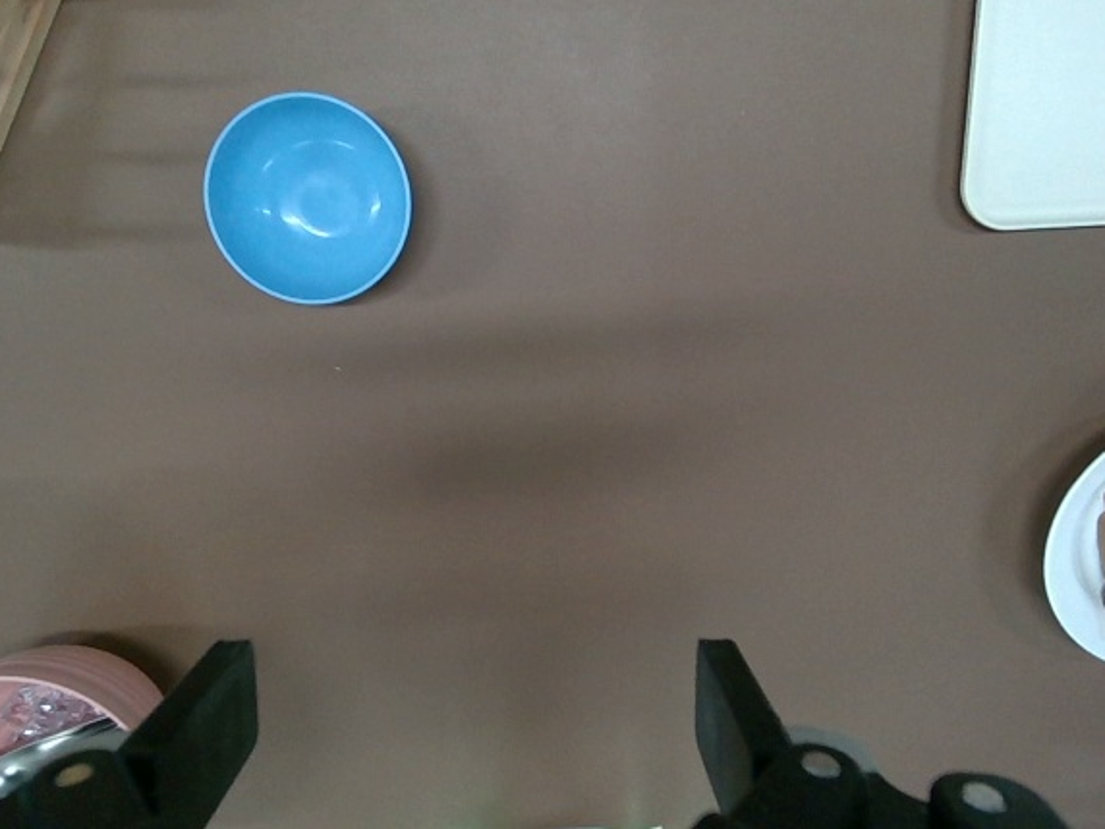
* **width (the blue bowl) (cm):** 13
